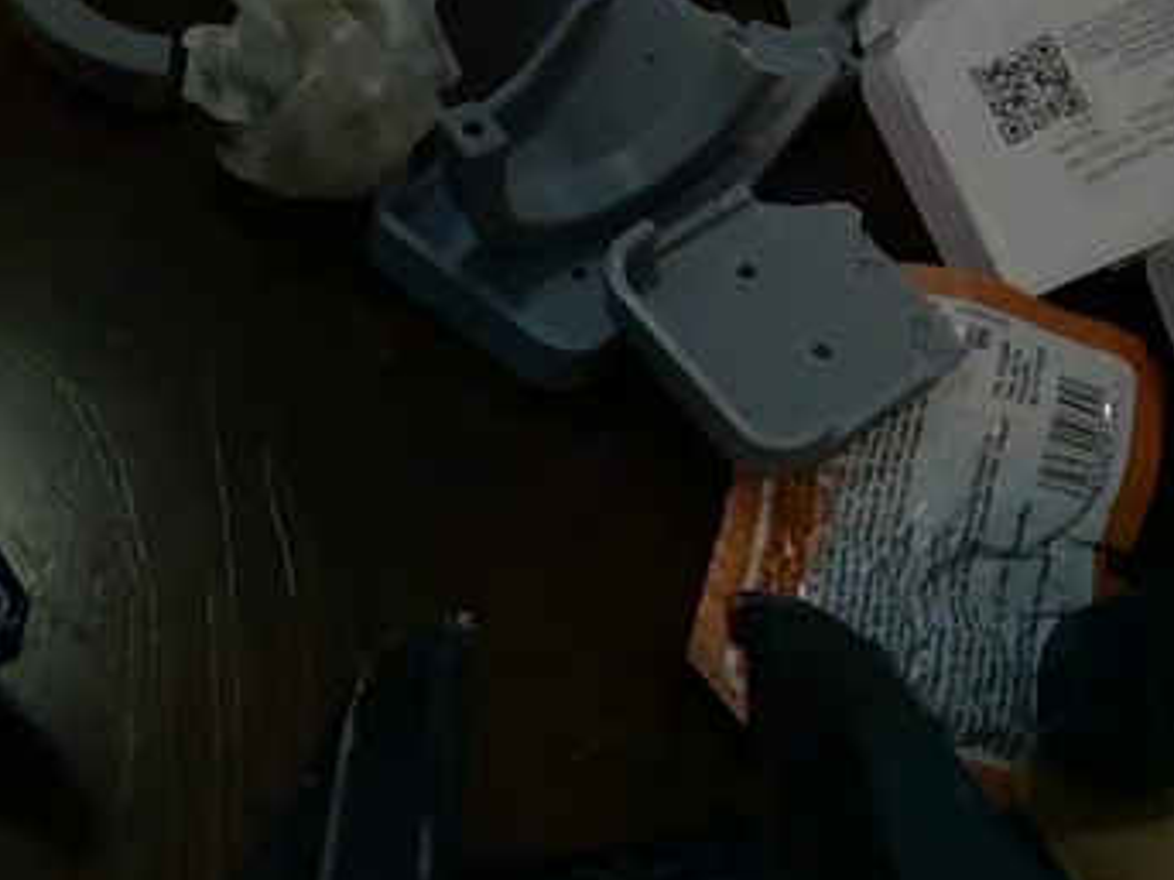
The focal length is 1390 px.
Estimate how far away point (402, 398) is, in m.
0.222
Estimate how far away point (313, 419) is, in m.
0.217
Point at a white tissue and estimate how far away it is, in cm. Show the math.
Position in the image: (326, 73)
Opposite edges: (217, 116), (432, 3)
Size in pixels = √((432 − 217)² + (116 − 3)²) = 243 px
Actual size ≈ 4.0 cm
Distance = focal length × actual size ÷ size in pixels = 1390 × 4.0 ÷ 243 = 22.9 cm
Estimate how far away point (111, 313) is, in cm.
22.3
